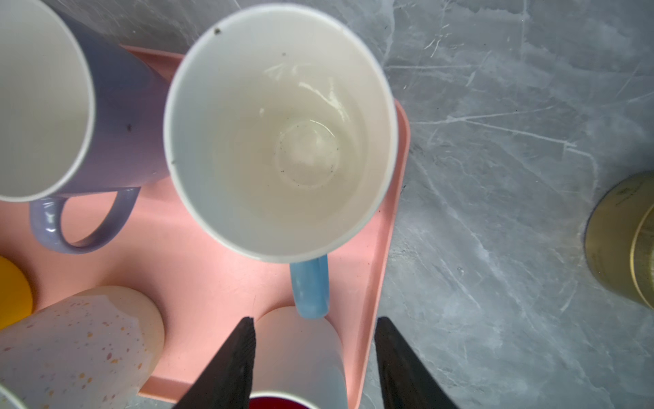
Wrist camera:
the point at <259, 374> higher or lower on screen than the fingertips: lower
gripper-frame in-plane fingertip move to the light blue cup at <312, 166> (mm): 3 to the left / 28 up
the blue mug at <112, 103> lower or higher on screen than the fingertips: higher
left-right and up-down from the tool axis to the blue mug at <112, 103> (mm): 96 to the left / 76 up
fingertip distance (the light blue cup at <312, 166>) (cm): 11.0
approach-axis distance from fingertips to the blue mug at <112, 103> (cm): 5.5
